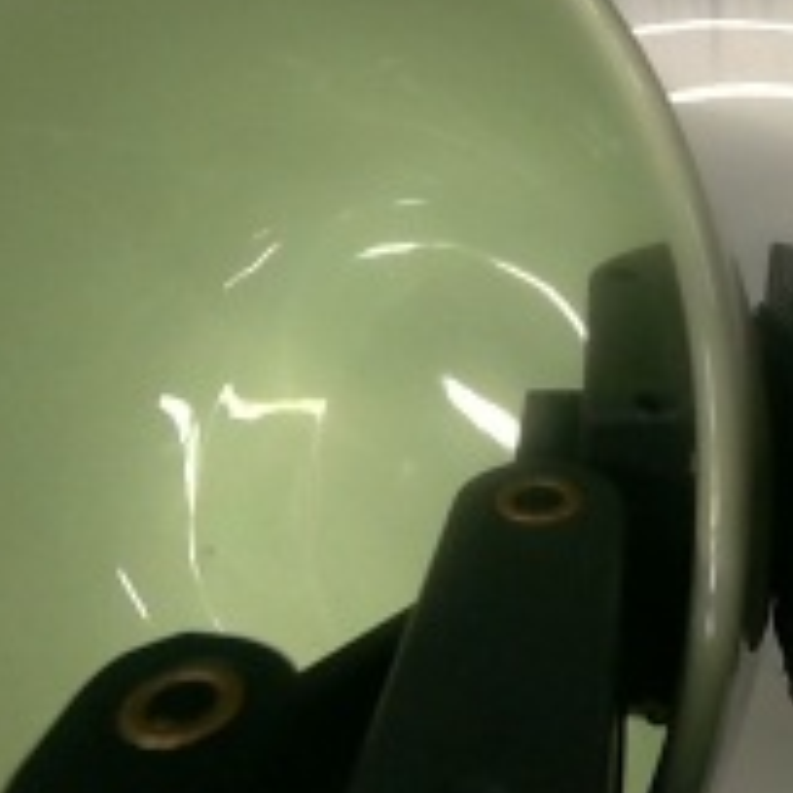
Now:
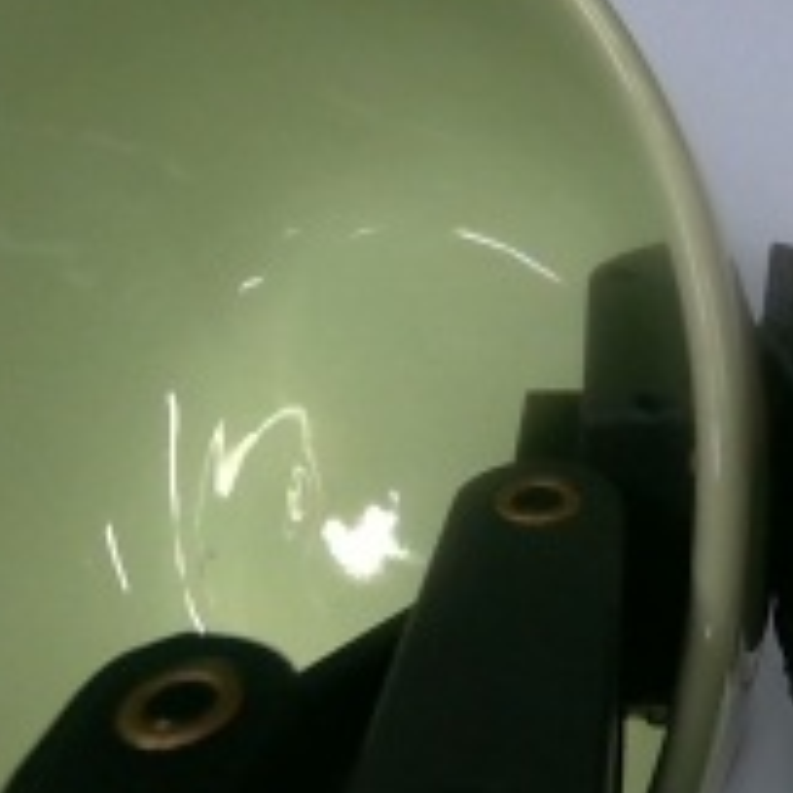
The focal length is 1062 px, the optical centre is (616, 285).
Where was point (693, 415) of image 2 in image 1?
on the gripper
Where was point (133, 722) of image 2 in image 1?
on the gripper
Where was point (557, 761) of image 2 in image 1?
on the gripper
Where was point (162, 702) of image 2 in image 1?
on the gripper
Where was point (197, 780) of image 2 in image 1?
on the gripper
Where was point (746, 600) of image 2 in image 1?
on the gripper
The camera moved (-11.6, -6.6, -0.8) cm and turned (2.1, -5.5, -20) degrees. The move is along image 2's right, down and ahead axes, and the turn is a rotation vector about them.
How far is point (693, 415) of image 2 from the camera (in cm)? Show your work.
Match in image 1: it moves with the camera, so can't triangulate
Estimated depth ≈ 8.0 cm
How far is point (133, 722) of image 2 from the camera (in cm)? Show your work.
Match in image 1: it moves with the camera, so can't triangulate
Estimated depth ≈ 5.7 cm
